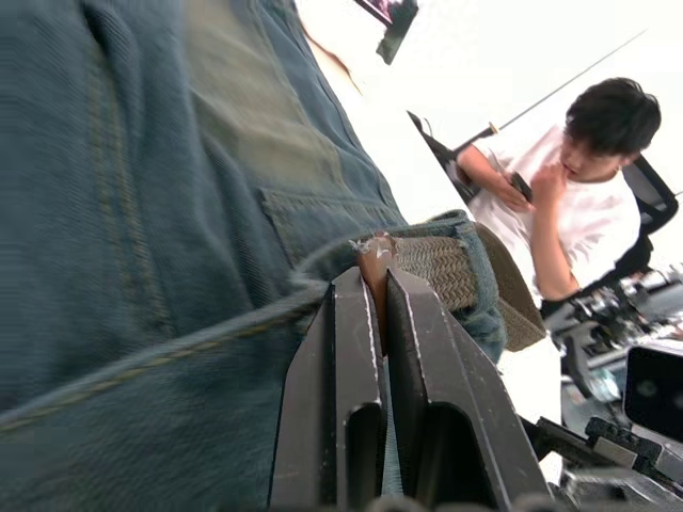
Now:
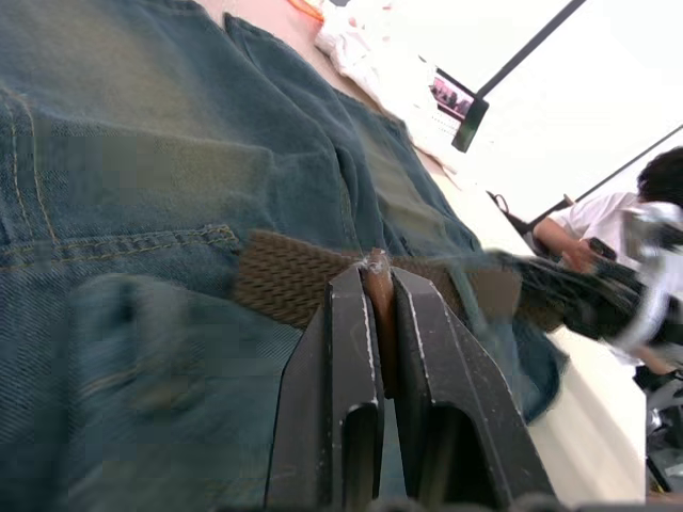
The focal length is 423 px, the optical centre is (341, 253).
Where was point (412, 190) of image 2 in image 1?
[294, 105]
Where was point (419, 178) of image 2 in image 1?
[309, 86]
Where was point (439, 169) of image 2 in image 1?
[344, 74]
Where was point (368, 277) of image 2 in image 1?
on the gripper
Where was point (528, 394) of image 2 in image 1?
hidden
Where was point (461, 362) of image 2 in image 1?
on the gripper
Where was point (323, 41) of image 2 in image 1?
out of view
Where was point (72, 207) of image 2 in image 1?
out of view
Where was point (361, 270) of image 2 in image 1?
on the gripper
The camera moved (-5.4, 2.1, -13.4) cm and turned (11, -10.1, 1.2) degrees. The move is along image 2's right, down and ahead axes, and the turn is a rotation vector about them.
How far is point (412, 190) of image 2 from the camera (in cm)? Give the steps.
In image 1: (294, 105)
Lens distortion: small
Corrected for the turn = (294, 105) rotated by (-11, 10.1, -1.2) degrees = (367, 192)
Disparity in x = 367 - 412 = -45 px
Pixels from centre = 367 - 341 = 26 px
Depth = (focal length · move right - pixels from centre · move ahead) / disparity = (423 · (-5.4) - 26 · (-13.4)) / (-45) = (-2284.2 - (-348.4)) / (-45) = -1935.8 / (-45) = 43.0 cm
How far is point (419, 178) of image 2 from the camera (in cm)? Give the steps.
In image 1: (309, 86)
Lens distortion: small
Corrected for the turn = (309, 86) rotated by (-11, 10.1, -1.2) degrees = (381, 174)
Disparity in x = 381 - 419 = -38 px
Pixels from centre = 381 - 341 = 40 px
Depth = (focal length · move right - pixels from centre · move ahead) / disparity = (423 · (-5.4) - 40 · (-13.4)) / (-38) = (-2284.2 - (-536)) / (-38) = -1748.2 / (-38) = 46.0 cm
